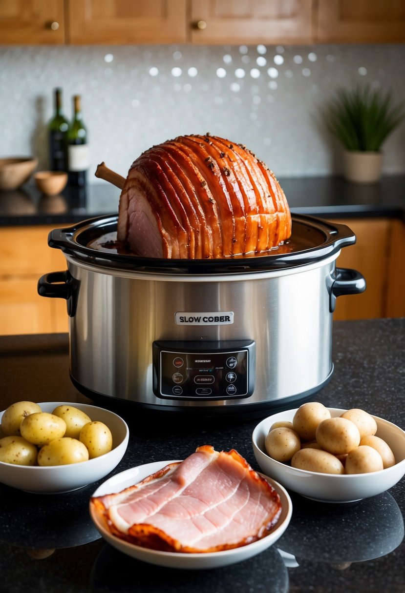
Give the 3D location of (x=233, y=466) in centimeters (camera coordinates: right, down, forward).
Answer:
(3, 19, 80)

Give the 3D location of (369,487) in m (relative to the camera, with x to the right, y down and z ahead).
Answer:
(0.18, 0.21, 0.79)

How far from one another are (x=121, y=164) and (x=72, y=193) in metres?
0.37

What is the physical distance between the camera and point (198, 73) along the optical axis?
119 inches

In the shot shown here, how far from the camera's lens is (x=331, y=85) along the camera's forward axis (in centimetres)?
311

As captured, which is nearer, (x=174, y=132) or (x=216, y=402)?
(x=216, y=402)

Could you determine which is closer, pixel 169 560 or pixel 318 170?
pixel 169 560

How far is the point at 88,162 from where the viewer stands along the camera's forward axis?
9.44 feet

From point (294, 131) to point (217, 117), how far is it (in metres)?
0.35

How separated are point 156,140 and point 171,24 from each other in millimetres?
593

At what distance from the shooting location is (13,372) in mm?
1225

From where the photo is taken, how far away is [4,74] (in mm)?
2920

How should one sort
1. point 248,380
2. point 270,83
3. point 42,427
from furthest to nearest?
point 270,83 → point 248,380 → point 42,427

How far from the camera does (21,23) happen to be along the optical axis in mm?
2535

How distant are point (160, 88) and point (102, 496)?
2528mm

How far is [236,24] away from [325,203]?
73cm

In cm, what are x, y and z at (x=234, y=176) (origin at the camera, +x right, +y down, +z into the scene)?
(5, -18, 107)

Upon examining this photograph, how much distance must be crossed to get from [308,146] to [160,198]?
2257mm

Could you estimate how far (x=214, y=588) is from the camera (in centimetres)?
69

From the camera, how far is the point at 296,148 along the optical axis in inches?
125

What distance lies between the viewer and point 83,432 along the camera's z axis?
0.84 m

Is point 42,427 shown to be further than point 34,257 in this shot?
No

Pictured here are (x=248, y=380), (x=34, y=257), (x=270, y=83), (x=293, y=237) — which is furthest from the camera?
(x=270, y=83)
